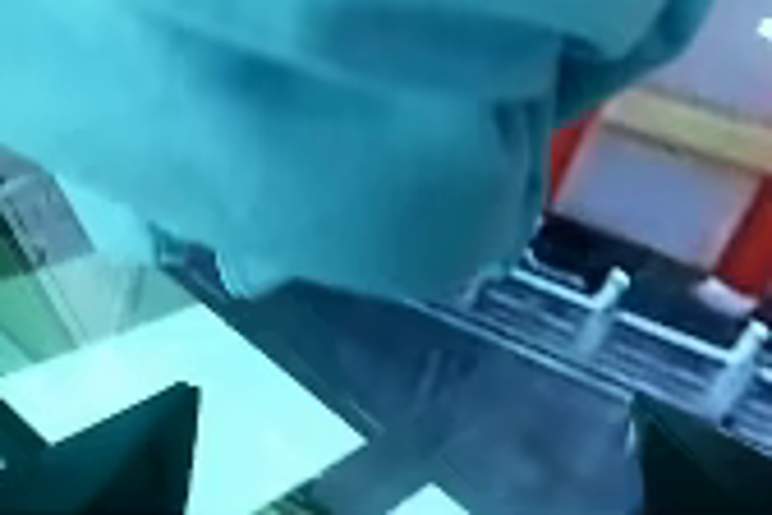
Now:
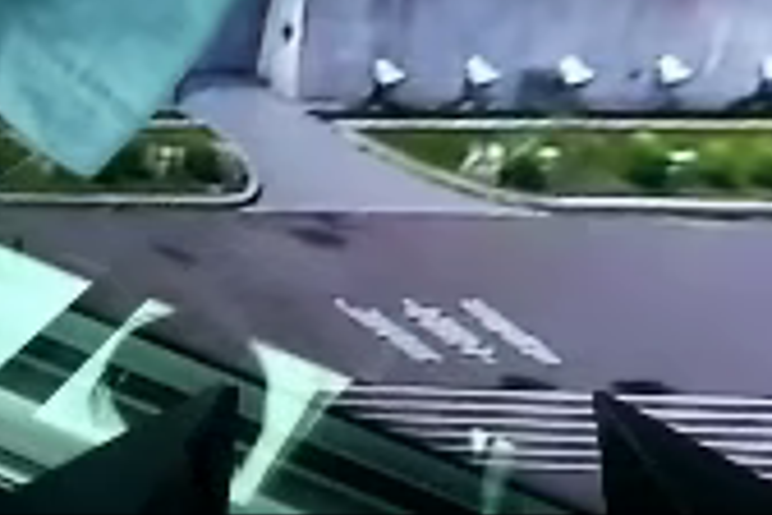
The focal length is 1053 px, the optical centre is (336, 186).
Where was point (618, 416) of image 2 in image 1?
on the gripper
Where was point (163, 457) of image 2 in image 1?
on the gripper
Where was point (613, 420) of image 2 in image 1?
on the gripper
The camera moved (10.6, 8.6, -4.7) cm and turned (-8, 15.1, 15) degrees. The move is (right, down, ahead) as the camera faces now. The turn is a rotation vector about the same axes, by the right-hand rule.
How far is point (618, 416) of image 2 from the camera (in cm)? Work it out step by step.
Match in image 1: it moves with the camera, so can't triangulate
Depth by eye ≈ 15.0 cm
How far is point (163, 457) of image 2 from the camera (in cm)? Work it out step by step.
Match in image 1: it moves with the camera, so can't triangulate
Depth by eye ≈ 13.0 cm
